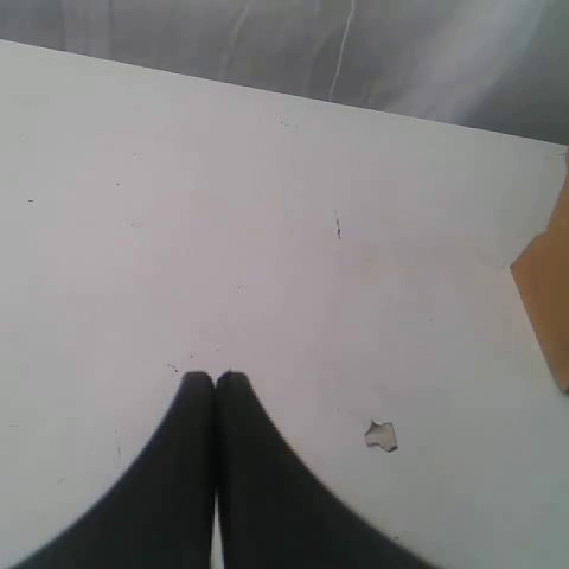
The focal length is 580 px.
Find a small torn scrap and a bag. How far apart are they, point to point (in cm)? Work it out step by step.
Small torn scrap: at (381, 436), depth ≈ 37.0 cm
Bag: at (552, 308), depth ≈ 44.1 cm
Gap across the image ≈ 16.7 cm
Depth gap = 44.1 - 37.0 = 7.1 cm
Distance = sqrt(gap across the image^2 + depth gap^2) = sqrt(16.7^2 + 7.1^2) = 18.1 cm
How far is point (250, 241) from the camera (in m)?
0.501
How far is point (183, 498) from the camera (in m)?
0.073
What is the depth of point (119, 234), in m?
0.483
